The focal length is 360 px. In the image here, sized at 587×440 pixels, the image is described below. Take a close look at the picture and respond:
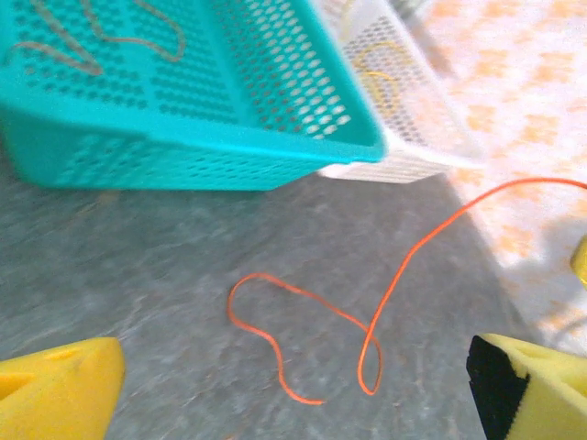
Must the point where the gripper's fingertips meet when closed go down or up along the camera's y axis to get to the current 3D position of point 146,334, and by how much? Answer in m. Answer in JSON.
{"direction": "down", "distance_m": 0.031}

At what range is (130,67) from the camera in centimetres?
29.6

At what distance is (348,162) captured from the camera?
0.23 metres

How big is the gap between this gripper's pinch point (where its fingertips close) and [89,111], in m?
0.11

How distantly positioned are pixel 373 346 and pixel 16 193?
289mm

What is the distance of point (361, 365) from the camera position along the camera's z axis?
0.989 feet

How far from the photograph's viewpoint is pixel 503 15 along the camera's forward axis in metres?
0.60

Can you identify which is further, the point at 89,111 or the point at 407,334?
the point at 407,334

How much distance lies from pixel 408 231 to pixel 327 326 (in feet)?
0.73

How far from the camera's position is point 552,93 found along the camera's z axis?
56.7cm

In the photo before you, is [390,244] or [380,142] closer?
[380,142]

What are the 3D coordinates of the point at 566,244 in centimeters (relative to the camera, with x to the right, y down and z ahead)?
(44.8, 3.8, 57.7)

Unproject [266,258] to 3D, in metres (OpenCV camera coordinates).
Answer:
(-0.018, 0.031, 0.292)

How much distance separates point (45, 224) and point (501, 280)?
2.266ft

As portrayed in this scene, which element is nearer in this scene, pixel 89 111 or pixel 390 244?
pixel 89 111

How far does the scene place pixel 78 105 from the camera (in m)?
0.13

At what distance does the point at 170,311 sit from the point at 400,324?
0.24 metres

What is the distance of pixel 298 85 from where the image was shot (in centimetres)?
32.7

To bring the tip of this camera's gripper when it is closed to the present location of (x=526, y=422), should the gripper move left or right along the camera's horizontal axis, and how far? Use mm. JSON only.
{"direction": "right", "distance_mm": 46}

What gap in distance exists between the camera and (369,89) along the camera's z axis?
0.57 meters

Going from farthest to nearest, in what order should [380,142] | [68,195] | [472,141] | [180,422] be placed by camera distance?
[472,141] > [380,142] > [68,195] > [180,422]

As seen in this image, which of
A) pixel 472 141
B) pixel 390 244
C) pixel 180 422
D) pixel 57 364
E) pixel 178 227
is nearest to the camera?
pixel 57 364

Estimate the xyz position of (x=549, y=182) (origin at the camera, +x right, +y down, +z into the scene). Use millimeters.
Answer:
(425, -62, 582)

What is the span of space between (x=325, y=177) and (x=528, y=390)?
0.34 m

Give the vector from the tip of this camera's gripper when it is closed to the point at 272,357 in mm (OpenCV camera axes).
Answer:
(-13, 61, 158)

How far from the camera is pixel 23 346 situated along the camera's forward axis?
170 millimetres

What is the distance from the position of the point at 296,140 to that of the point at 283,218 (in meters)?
0.13
